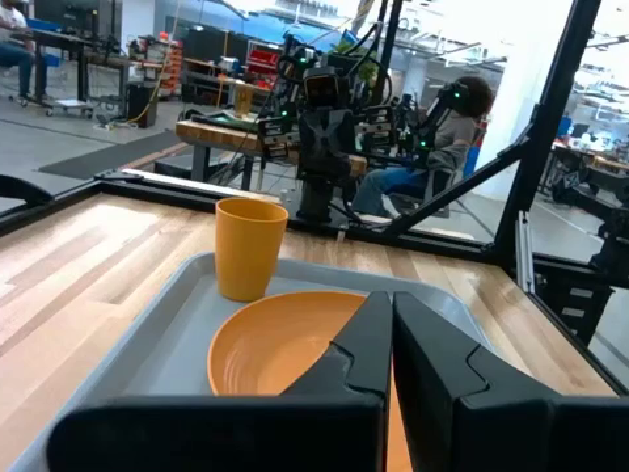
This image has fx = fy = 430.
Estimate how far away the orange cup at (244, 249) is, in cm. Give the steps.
Real size ~ 6.8 cm
Opposite edges: (216, 248), (278, 251)
Size in the image = sqrt((278 - 216)**2 + (251 - 248)**2) = 62 px
Distance from the camera = focal length * real size / size in the image = 430 * 6.8 / 62 = 47.2 cm
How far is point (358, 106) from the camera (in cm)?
62.9
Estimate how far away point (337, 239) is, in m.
0.752
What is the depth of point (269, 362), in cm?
37.5
